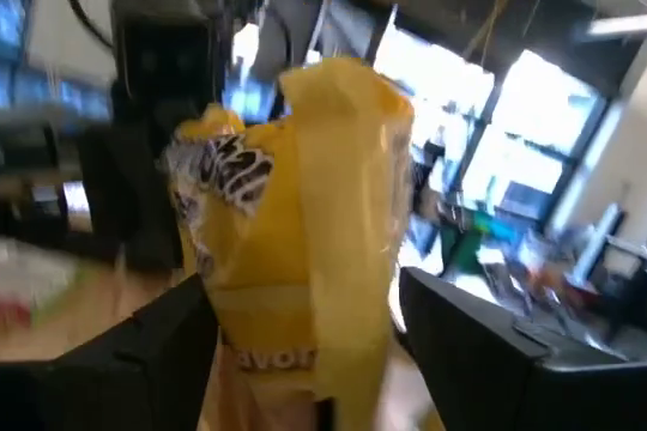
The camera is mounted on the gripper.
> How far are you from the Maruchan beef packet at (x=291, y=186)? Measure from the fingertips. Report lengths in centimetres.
4.1 centimetres in a straight line.
